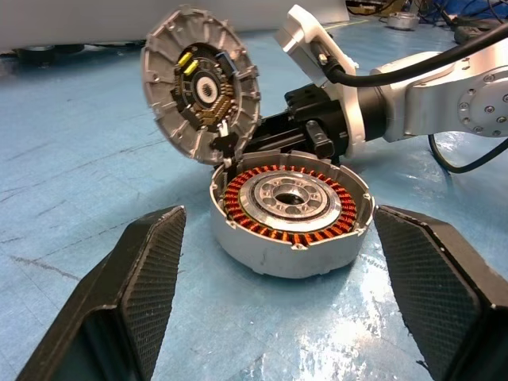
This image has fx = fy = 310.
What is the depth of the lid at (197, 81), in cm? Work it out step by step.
Real size ≈ 8.4 cm
Edge pixels: (157, 26), (245, 146)
Size in pixels = sqrt((245 - 157)^2 + (146 - 26)^2) = 149 px
Depth = focal length * real size / size in pixels = 310 * 8.4 / 149 = 17.5 cm
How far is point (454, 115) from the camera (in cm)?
21.8
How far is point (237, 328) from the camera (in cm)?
14.5
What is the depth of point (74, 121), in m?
0.318
